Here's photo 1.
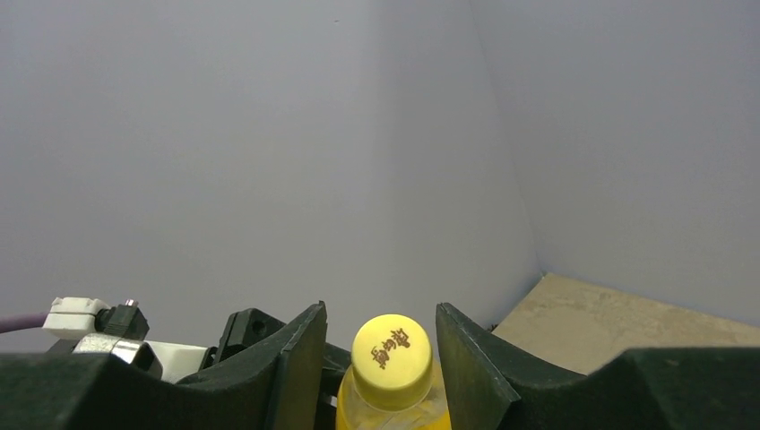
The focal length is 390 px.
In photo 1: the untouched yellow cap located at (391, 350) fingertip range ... 1.4cm.
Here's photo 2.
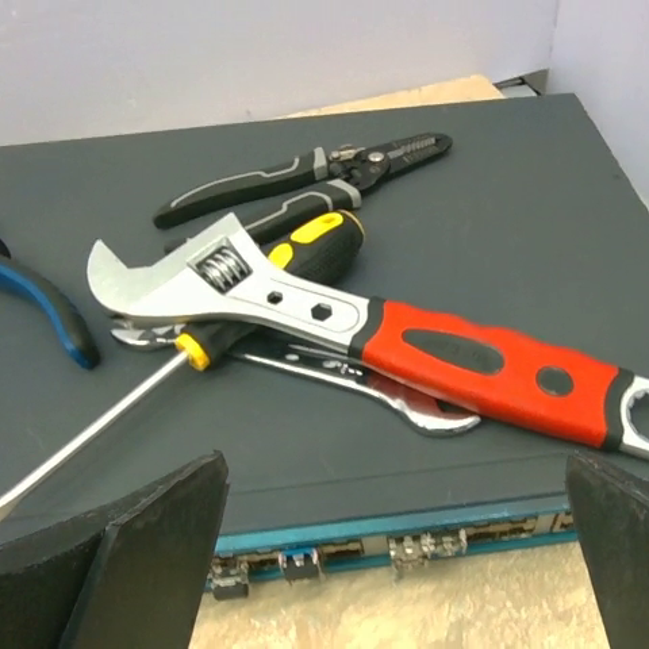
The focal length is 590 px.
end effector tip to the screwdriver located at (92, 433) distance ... 13.7cm.
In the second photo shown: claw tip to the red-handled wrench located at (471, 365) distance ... 8.7cm.
